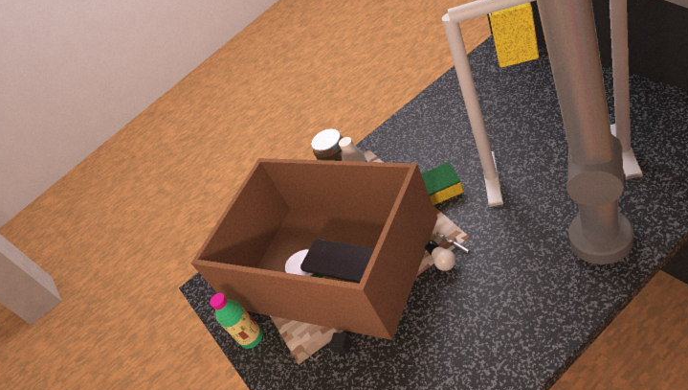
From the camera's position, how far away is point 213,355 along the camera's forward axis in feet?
7.152

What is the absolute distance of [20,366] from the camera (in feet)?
8.277

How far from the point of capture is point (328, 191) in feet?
4.348

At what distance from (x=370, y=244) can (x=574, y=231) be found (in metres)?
0.426

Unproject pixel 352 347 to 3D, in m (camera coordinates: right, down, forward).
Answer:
(0.017, 0.293, 1.118)

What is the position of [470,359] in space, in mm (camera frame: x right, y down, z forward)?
(222, 289, 1013)

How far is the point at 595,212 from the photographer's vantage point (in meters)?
0.977

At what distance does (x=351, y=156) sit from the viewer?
129.6 centimetres

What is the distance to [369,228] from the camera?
1.309 metres

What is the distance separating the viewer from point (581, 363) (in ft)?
5.463

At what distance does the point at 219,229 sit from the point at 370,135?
50.7 centimetres

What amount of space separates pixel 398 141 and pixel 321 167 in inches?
11.82

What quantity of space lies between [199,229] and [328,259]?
1.683m

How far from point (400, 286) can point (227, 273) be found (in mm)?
343

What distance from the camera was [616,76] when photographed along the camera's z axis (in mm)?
1059

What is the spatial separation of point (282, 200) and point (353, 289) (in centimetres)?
48.1

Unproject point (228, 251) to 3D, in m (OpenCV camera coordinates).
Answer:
(-0.250, 0.122, 1.266)

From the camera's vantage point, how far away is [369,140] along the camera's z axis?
153.0 cm
